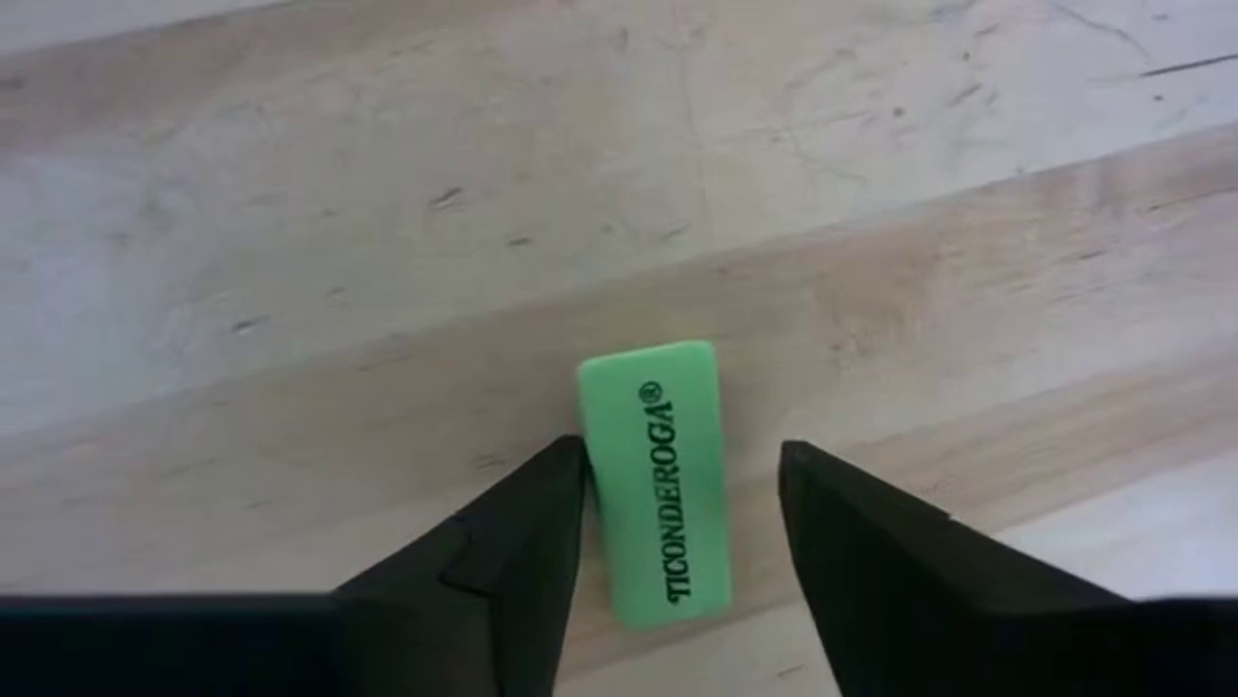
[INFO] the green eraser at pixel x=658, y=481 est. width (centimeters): 2.1
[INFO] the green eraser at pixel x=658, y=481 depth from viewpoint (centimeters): 10.2
